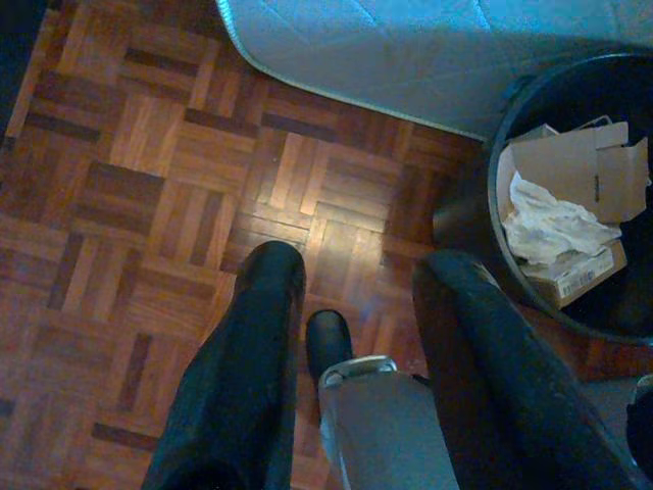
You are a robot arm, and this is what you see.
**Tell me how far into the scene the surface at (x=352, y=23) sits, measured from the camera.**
That's 18 inches.

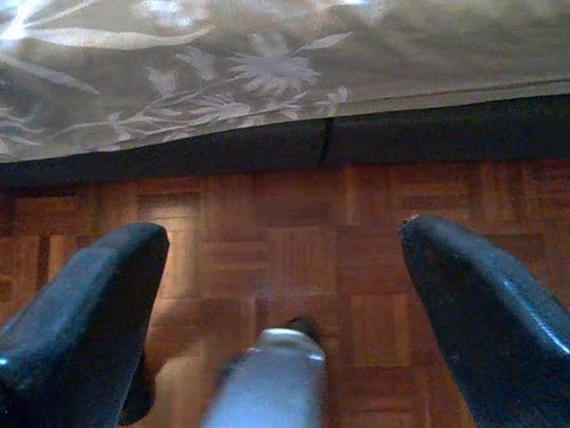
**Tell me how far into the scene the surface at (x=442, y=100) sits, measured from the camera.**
That's 17 inches.

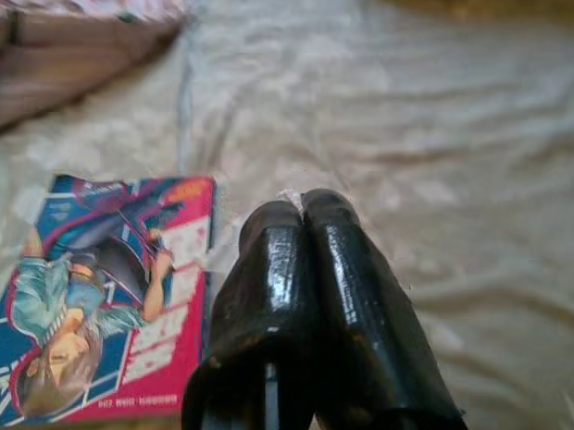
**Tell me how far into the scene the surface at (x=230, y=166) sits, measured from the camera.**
That's 15 inches.

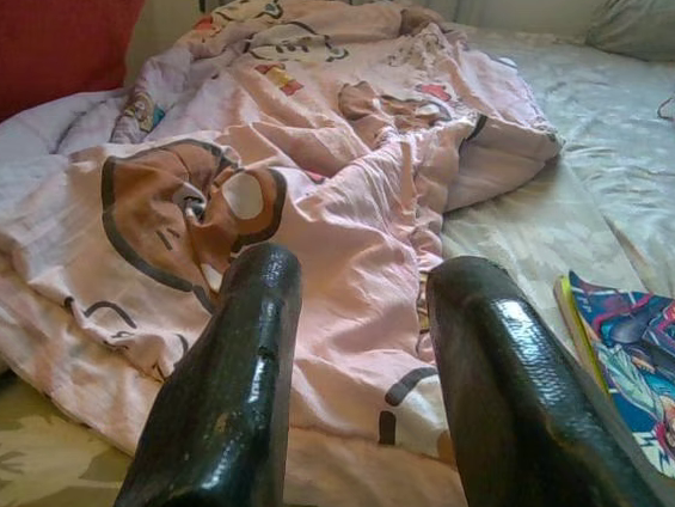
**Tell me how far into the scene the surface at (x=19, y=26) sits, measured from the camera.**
That's 18 inches.

